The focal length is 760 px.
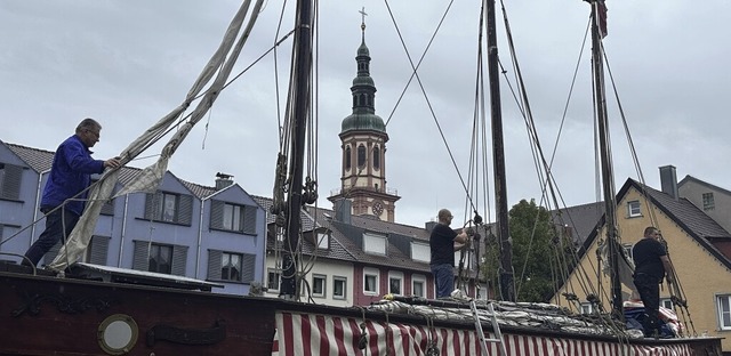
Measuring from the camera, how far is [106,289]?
4.97 metres

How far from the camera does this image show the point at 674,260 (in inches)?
1138

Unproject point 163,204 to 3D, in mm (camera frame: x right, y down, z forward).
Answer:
(-8168, 1088, 30656)

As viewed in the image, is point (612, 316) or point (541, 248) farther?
point (541, 248)

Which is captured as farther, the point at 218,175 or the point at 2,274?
the point at 218,175

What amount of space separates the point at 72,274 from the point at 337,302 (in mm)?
28824

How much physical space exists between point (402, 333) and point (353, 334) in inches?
21.0

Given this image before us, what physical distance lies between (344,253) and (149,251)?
9.92 m

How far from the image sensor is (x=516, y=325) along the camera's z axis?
7629 mm

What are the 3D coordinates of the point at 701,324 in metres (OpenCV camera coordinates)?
(12.31, 5.37, 27.69)

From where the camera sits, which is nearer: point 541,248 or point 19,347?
point 19,347

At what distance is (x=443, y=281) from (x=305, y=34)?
3.93m

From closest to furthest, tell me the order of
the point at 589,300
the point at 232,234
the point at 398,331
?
the point at 398,331
the point at 589,300
the point at 232,234

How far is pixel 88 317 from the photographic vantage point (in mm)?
4906

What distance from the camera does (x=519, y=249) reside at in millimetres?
32281

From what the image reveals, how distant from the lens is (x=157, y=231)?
3014cm

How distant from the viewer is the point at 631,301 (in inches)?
457

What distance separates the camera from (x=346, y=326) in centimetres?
606

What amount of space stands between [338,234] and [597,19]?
24857 mm

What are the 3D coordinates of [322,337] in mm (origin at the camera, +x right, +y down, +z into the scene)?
(-333, 1237, 5875)

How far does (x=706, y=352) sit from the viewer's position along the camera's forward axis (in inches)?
469

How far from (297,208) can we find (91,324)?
2.47m

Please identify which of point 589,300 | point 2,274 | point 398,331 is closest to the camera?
point 2,274
